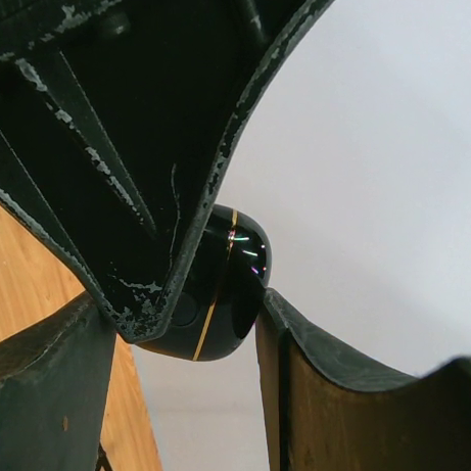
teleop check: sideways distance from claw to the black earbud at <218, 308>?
Right: 10 mm
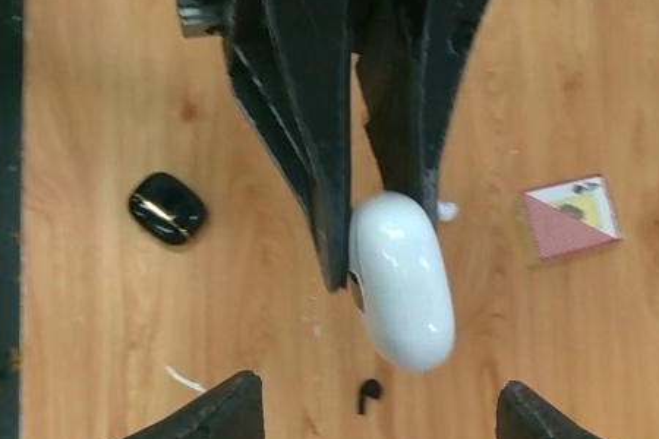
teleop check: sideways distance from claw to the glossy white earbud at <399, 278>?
Right: 5 mm
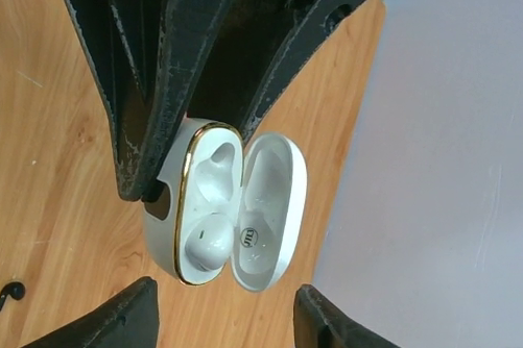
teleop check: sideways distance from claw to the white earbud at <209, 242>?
Left: 4 mm
